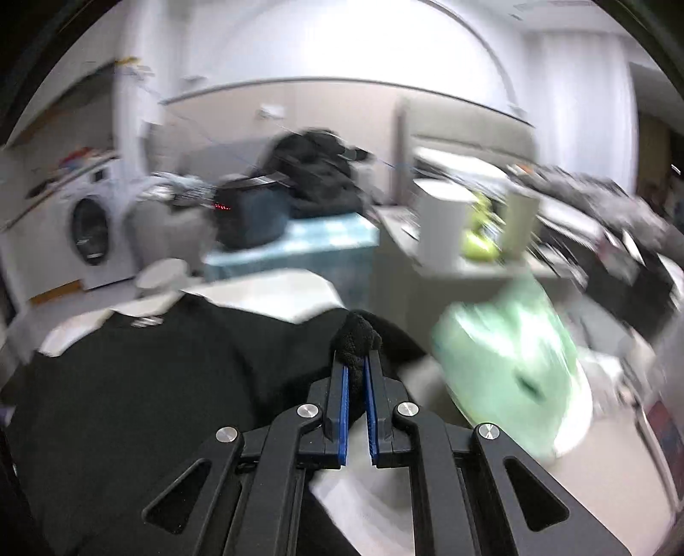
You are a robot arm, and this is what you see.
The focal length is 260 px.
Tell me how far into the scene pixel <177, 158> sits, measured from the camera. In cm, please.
About 154.4 centimetres.
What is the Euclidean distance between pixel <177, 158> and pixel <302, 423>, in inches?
About 91.3 inches.
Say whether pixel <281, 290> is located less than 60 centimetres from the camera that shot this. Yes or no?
Yes.
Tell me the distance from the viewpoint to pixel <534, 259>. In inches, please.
About 21.3 inches.
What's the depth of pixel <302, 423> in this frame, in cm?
About 7.1 centimetres.
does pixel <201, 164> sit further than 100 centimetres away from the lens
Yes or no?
Yes.
